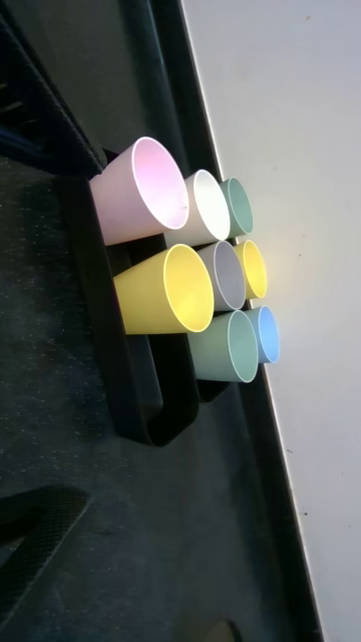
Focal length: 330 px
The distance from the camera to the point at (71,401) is 26.1 cm.
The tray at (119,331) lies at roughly 26.4 cm from the camera.
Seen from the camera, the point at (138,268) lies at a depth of 26.7 cm.
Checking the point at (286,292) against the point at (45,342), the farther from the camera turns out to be the point at (286,292).
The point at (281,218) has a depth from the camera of 45.5 cm.
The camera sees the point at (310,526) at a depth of 48.8 cm.
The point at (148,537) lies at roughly 30.2 cm from the camera.
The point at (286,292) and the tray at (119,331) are 28.4 cm apart.
